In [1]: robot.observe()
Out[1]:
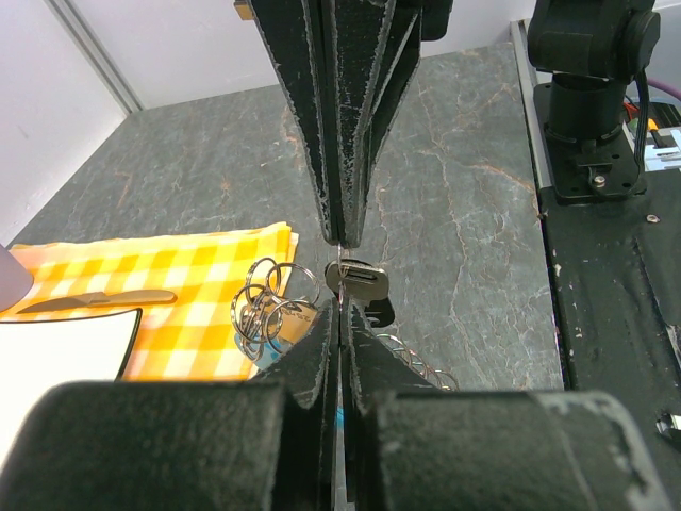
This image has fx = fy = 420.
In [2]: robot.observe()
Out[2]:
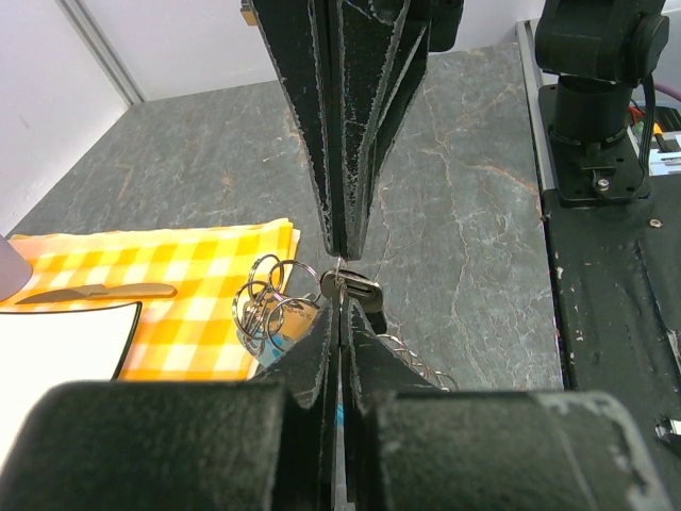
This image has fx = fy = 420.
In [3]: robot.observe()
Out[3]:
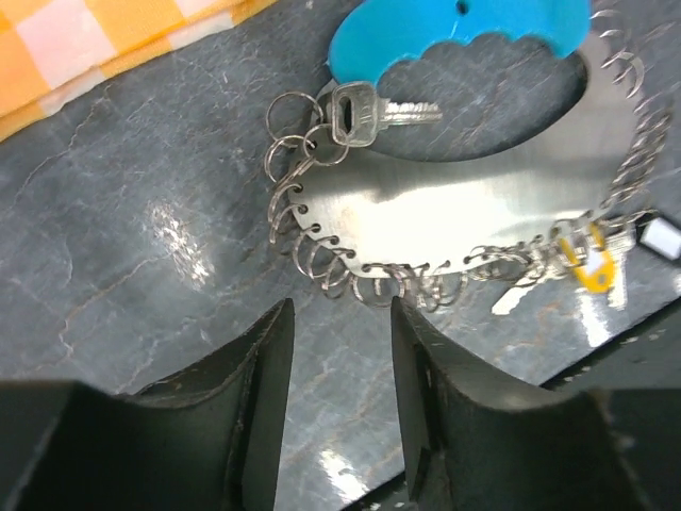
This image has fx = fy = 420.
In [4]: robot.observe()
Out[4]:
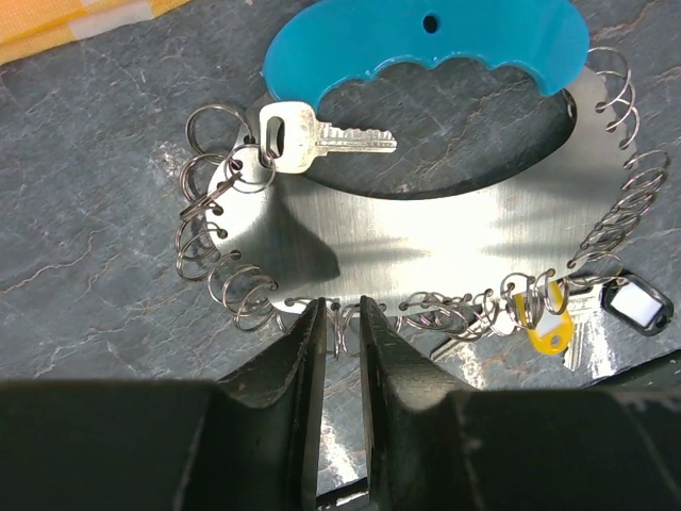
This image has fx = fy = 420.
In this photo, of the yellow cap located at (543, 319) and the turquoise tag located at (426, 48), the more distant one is the yellow cap.
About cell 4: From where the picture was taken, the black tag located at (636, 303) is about 20.3 centimetres away.
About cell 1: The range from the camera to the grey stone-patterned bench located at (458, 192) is 41.7 centimetres.
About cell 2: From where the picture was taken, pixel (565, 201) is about 36.4 centimetres away.
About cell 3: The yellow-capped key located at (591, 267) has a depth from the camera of 21.4 centimetres.
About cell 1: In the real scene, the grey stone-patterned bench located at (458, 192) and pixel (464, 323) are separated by 15.2 centimetres, point to point.
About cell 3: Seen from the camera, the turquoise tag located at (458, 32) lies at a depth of 17.2 centimetres.
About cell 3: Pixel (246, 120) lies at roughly 16.7 centimetres from the camera.
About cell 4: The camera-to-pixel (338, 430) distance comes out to 20.3 centimetres.
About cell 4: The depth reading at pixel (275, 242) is 16.3 centimetres.
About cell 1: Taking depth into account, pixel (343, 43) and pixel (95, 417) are 10.2 centimetres apart.
